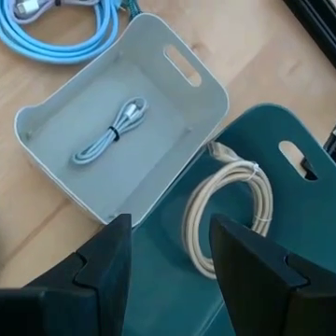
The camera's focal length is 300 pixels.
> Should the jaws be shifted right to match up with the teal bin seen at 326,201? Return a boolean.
true
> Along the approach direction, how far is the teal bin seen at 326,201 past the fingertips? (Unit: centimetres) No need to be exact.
21 cm in the pointing direction.
